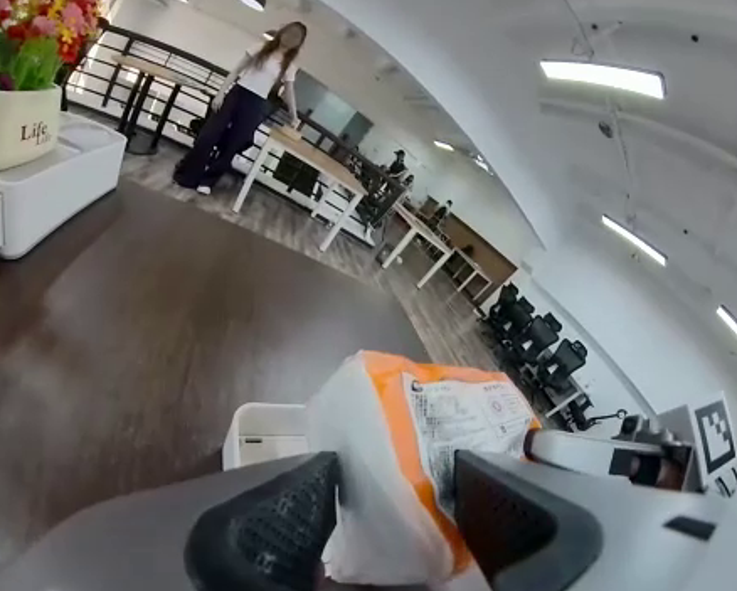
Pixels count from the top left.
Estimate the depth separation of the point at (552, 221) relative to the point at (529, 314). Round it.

Depth difference is 71 centimetres.

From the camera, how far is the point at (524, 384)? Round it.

Roughly 344 centimetres.

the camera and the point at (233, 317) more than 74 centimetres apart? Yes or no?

no

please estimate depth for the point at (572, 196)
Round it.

397 centimetres.

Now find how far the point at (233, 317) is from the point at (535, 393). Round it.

approx 450 centimetres

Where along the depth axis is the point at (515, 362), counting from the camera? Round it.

Depth: 369 centimetres.

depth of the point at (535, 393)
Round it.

Approximately 339 centimetres.

